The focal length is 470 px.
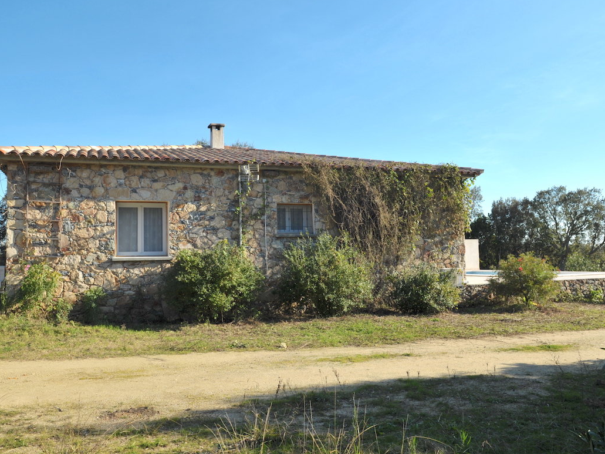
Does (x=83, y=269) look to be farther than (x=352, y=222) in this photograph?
No

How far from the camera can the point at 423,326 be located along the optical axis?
9611 millimetres

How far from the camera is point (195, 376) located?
5.80 m

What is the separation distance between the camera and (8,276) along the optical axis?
31.0 feet

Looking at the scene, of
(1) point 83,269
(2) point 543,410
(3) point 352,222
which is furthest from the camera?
(3) point 352,222

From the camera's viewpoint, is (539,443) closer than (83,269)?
Yes

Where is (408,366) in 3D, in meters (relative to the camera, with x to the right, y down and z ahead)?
(1.39, 1.84, 6.24)

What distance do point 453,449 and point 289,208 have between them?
8746 millimetres

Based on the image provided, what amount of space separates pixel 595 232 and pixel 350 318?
2712 centimetres

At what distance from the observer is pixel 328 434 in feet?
11.8

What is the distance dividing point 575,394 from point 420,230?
26.2 feet

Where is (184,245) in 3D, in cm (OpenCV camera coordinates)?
(-274, 44, 1067)

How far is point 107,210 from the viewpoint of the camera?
10.2m

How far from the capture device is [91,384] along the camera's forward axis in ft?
17.5

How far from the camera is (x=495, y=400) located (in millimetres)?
4642

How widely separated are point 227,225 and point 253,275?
1.47 metres

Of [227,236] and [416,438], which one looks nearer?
[416,438]

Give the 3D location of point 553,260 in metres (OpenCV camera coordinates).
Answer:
(15.75, 2.11, 30.19)

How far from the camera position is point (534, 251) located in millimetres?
30067

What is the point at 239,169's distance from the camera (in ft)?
36.4

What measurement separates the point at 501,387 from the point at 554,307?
8.24 m

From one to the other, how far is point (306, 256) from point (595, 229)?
2716 cm

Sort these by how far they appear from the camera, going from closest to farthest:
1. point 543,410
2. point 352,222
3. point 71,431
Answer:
1. point 71,431
2. point 543,410
3. point 352,222
